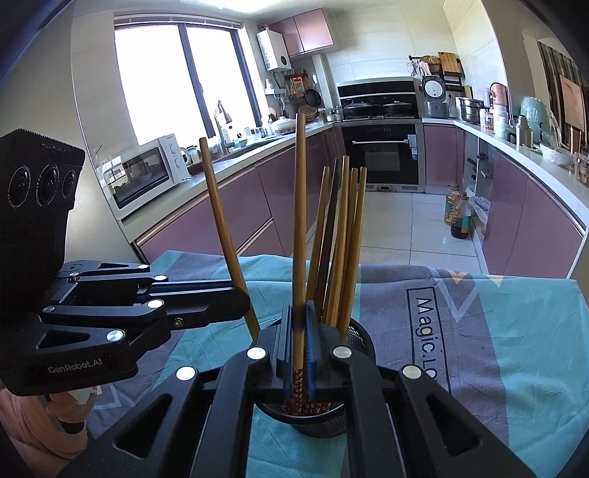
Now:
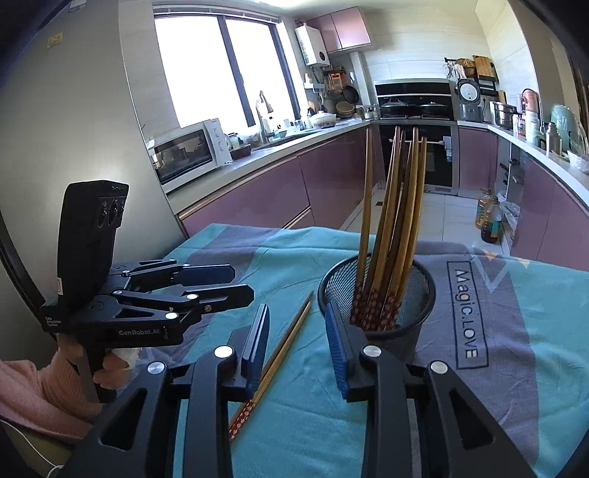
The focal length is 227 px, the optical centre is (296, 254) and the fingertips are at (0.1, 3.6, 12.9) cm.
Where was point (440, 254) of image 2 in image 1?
[399, 281]
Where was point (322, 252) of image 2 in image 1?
[271, 285]
